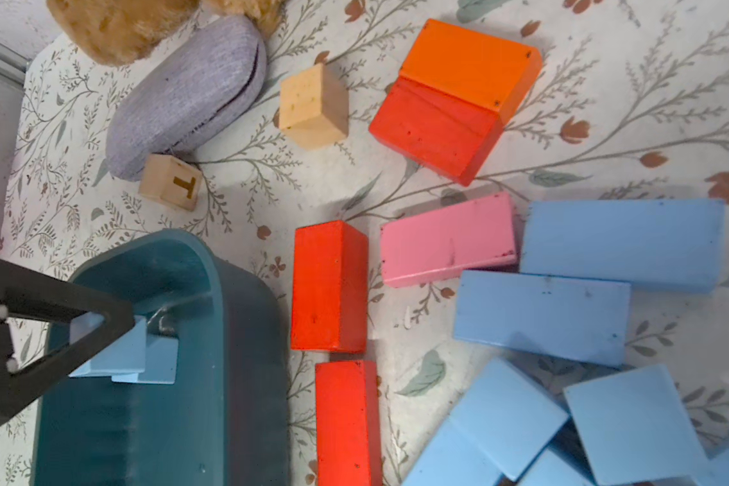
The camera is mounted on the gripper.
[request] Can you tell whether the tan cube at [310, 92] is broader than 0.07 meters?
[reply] Nope
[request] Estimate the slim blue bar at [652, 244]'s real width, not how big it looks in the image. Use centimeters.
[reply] 2.8 centimeters
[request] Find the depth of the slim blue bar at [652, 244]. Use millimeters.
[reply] 154 millimeters
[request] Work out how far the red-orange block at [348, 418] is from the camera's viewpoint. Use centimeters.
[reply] 20.8 centimeters
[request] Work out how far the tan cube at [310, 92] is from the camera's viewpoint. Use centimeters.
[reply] 23.6 centimeters
